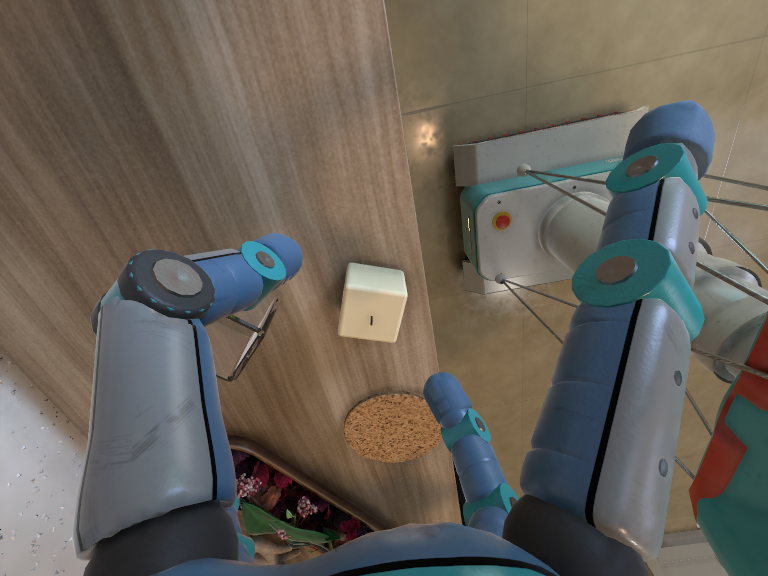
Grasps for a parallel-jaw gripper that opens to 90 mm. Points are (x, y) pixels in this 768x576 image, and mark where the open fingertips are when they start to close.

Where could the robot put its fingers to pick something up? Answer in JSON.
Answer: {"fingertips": [[327, 292], [414, 304]]}

